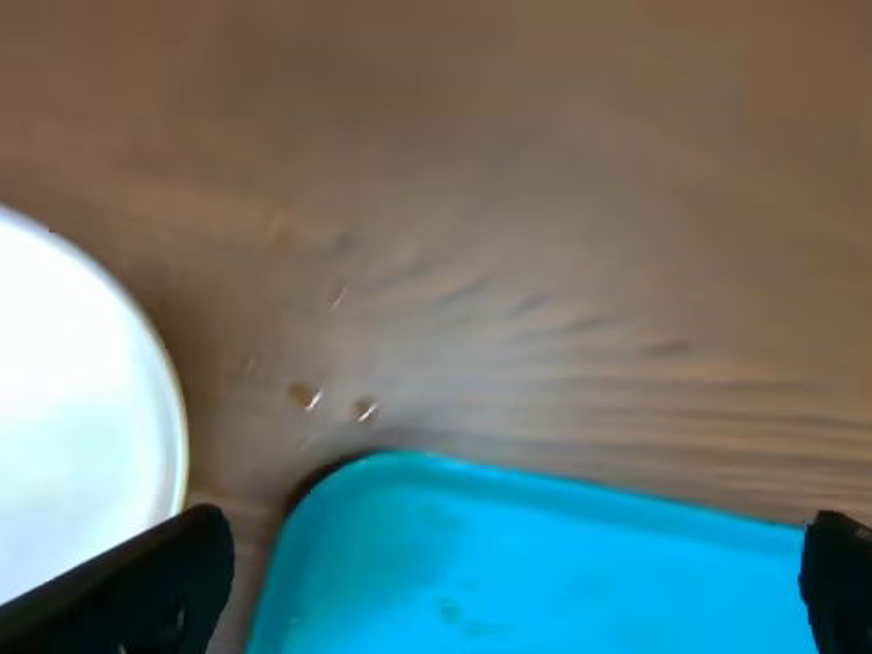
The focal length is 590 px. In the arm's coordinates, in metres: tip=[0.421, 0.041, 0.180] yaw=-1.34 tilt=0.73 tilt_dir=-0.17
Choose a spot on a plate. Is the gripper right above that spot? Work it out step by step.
Plate: pixel (60, 424)
Spot straight below the gripper: (379, 482)
Error right in the image: about -0.121 m
Error up in the image: about 0.021 m
Image right, in the arm's axes = (cos(yaw), sin(yaw)) = (cos(-1.34), sin(-1.34)) = (0.229, -0.973)
Image up, in the arm's axes = (-sin(yaw), cos(yaw)) = (0.973, 0.229)
Move = error right * image right + error up * image up = -0.121 * (0.229, -0.973) + 0.021 * (0.973, 0.229) = (-0.007, 0.123) m
Target = tip + move = (0.421, 0.041) + (-0.007, 0.123) = (0.414, 0.164) m
Length of the move = sqrt((-0.007)^2 + 0.123^2) = 0.123 m
Lined up (within 0.02 m)? 0.123 >= 0.02, so no
